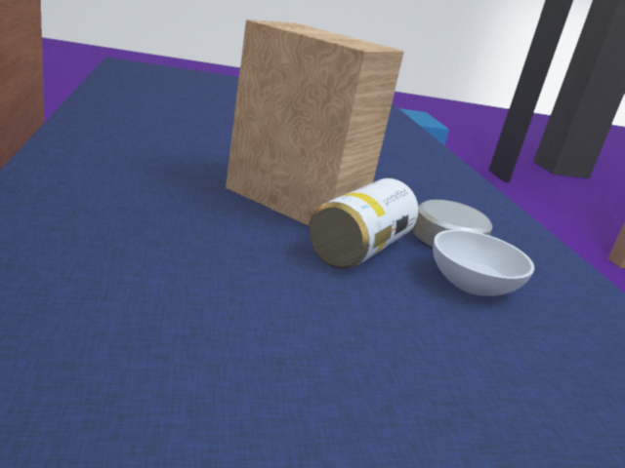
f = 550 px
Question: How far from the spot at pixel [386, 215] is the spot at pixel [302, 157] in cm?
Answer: 11.8 cm

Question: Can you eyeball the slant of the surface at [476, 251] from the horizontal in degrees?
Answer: 57°

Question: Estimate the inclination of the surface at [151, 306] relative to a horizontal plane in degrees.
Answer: 0°

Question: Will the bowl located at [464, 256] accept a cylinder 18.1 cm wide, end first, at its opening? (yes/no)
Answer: No

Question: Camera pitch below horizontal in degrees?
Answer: 25°

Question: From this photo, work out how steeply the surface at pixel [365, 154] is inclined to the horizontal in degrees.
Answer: 90°

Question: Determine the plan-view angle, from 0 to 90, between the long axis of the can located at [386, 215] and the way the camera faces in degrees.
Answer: 29°

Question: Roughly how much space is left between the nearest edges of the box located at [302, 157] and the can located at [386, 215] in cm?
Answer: 0.8 cm

